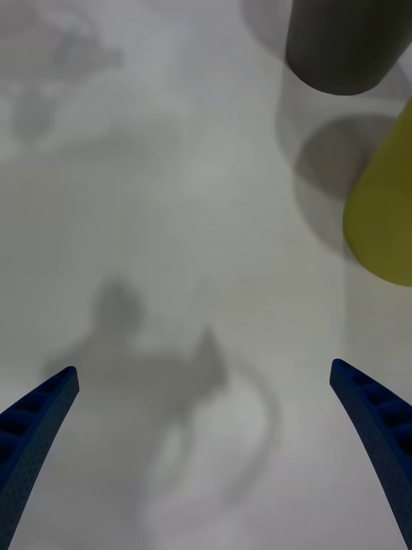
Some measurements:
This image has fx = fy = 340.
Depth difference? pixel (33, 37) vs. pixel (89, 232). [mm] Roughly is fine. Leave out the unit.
75
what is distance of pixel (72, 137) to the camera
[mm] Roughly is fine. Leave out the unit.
443
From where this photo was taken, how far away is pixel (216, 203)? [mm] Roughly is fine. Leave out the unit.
425
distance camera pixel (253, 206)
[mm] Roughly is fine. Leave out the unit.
424
